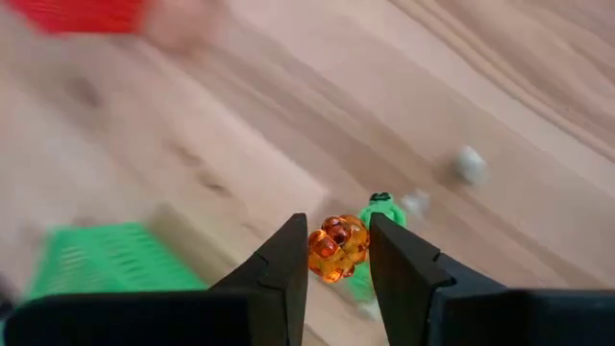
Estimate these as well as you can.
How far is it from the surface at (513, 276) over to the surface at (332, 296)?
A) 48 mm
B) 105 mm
B
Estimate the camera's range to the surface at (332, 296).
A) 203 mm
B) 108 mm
A
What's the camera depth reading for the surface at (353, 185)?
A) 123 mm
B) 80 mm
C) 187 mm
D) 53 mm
C
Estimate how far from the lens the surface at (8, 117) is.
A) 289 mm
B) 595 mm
A
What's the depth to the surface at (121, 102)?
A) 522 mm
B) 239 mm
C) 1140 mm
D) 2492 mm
B
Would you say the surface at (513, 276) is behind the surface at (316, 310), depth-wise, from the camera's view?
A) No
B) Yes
A
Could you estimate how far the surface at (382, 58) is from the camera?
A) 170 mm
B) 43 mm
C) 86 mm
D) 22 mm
A
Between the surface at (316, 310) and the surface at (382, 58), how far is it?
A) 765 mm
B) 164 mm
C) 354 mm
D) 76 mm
B
